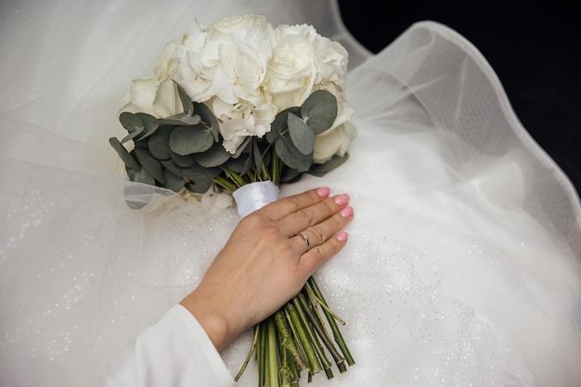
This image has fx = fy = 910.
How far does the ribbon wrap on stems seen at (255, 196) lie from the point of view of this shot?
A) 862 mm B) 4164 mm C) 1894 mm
A
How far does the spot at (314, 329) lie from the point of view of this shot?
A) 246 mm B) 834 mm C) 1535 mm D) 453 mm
B
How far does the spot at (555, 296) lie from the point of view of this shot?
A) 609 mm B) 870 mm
B
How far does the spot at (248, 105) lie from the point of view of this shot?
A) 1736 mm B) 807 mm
B
